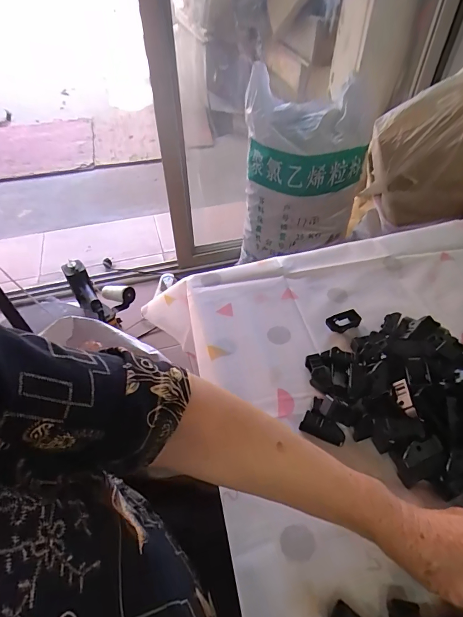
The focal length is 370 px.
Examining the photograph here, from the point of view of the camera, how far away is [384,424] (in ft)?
1.274

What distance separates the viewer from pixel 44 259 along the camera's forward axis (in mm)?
1538

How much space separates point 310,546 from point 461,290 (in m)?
0.435

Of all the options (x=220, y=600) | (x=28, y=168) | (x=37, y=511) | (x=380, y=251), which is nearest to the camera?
(x=37, y=511)

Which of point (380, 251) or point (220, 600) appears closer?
point (220, 600)

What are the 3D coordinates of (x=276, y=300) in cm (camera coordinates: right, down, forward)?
(6.9, -1.2, 55.4)

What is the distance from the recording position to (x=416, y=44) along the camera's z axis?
3.698ft

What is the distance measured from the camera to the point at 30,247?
1533 millimetres

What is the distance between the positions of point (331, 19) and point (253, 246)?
25.47 inches

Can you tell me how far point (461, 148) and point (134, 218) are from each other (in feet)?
4.232

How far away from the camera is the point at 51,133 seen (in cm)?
214.8

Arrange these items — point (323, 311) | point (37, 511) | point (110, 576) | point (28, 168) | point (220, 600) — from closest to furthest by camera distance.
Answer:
point (37, 511) < point (110, 576) < point (220, 600) < point (323, 311) < point (28, 168)

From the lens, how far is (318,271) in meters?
0.593

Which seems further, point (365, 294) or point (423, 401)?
point (365, 294)

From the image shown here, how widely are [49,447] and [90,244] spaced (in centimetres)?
145.4

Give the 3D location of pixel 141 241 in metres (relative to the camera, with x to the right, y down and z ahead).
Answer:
(-0.383, -0.284, 1.562)

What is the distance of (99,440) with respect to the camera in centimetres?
25.2

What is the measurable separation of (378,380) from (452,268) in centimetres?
29.0

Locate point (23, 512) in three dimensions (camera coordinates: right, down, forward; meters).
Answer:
(-0.111, 0.109, 0.196)

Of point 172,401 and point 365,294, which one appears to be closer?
point 172,401

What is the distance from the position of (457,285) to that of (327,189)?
534 millimetres

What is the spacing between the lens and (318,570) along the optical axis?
0.335m

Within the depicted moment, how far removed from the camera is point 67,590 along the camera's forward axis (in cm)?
20.6
